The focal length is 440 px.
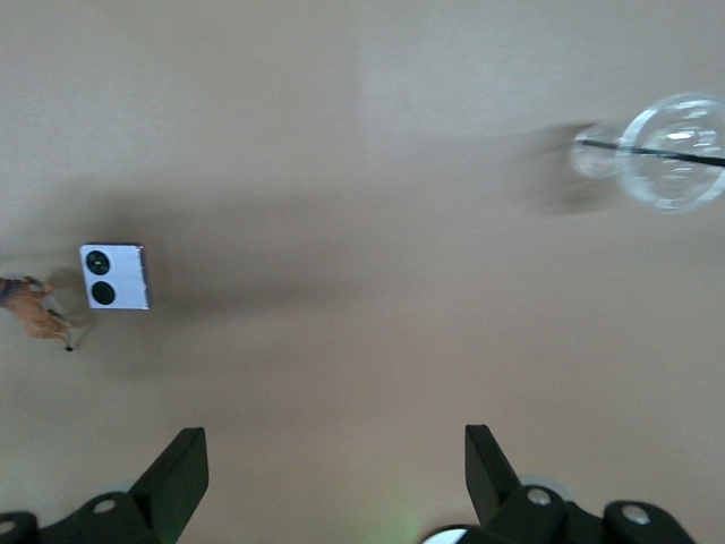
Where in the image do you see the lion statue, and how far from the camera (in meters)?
[34,308], 0.528 meters

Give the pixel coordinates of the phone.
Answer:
(114, 278)

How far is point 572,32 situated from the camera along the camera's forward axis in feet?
1.519

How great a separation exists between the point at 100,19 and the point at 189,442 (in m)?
0.528

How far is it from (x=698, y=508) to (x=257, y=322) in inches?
27.14

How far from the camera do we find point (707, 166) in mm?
359

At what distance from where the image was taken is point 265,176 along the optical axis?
1.696 ft

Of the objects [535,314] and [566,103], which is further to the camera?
[535,314]

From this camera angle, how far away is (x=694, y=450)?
609mm

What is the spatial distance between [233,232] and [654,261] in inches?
20.34

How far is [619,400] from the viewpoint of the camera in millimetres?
590

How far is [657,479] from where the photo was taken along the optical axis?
0.625 m

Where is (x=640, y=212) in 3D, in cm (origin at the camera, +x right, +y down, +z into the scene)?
(32.7, -7.3, 51.6)

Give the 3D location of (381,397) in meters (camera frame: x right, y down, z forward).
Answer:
(0.022, 0.168, 0.598)

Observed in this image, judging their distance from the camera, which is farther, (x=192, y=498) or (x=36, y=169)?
(x=36, y=169)

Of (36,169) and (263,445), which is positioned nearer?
(36,169)

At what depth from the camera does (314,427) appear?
61.6 cm

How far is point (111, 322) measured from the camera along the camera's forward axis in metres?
0.578
